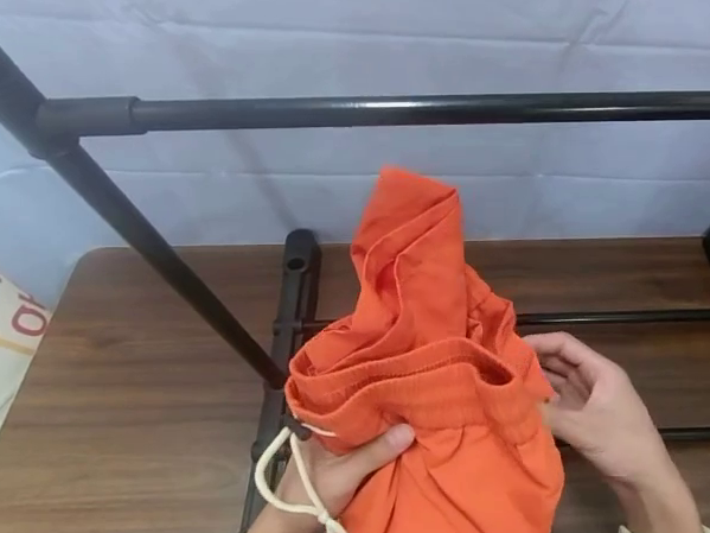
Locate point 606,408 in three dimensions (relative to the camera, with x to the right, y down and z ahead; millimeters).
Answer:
(170, 108, 360)

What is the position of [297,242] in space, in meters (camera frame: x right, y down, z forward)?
(-0.071, -0.034, 0.759)

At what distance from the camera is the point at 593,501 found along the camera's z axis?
1.743 ft

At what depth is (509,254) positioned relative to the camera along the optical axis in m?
0.741

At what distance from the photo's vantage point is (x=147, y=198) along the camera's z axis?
0.761 metres

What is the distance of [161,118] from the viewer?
0.983ft

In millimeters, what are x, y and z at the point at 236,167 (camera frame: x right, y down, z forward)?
(-124, -120, 660)

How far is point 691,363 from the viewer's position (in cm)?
60.3

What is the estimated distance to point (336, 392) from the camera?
334mm

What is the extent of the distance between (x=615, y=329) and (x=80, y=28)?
63.6cm

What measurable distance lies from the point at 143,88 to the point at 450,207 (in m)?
0.349

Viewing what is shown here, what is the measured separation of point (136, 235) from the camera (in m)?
0.401

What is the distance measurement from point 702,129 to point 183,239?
0.672 metres

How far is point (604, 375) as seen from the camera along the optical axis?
376 millimetres

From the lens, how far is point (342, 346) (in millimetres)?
323

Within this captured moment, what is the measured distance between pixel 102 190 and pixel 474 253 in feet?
1.627
